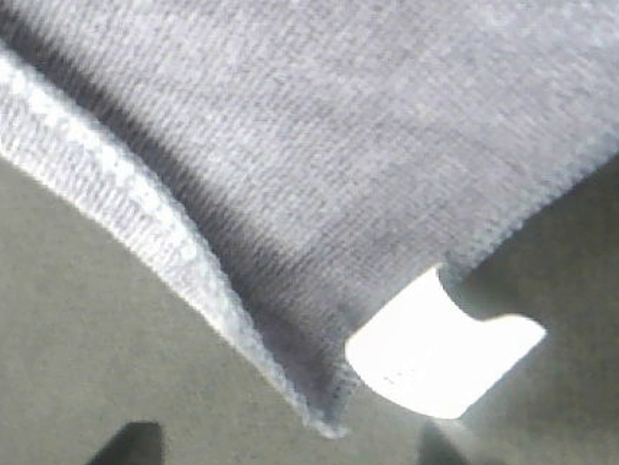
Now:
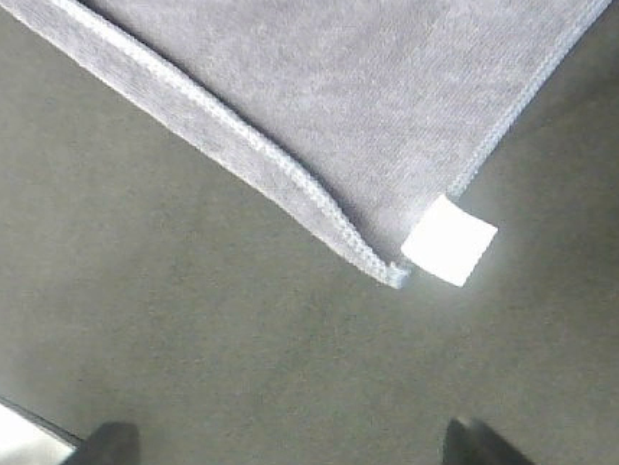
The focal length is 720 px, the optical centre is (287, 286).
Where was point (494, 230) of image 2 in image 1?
[539, 332]
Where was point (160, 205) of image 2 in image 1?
out of view
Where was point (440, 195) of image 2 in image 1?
[434, 266]
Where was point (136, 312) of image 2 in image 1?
out of view
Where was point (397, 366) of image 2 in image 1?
out of view
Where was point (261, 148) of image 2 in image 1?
[64, 115]
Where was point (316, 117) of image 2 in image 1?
[176, 61]
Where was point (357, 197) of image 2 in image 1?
[266, 230]
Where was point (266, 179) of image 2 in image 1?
[83, 176]
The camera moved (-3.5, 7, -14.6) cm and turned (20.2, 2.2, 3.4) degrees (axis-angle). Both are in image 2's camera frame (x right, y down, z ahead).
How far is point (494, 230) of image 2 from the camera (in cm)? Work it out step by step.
Same point in image 1: (539, 332)
Lens distortion: small
Corrected for the turn = (539, 332) rotated by (-20.2, -2.2, -3.4) degrees = (539, 586)
Disparity in y = 586 − 230 = 356 px
Pixels from centre = 586 − 286 = 300 px
Depth = (focal length × move down − pixels from centre × move ahead) ÷ disparity = (720 × 7 − 300 × (-14.6)) ÷ 356 = (5040 − (-4380)) ÷ 356 = 9420 ÷ 356 = 26.5 cm
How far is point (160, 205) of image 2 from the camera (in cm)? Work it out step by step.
Same point in image 1: out of view, so can't triangulate
Depth by eye ≈ 29.4 cm
